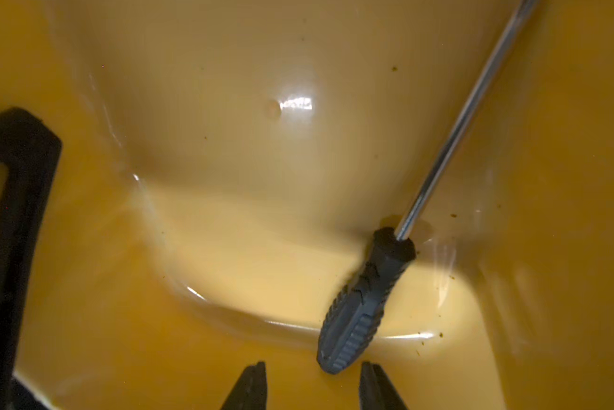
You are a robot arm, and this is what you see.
> is the black ribbed handle seen at (353,317) on the gripper's right side
yes
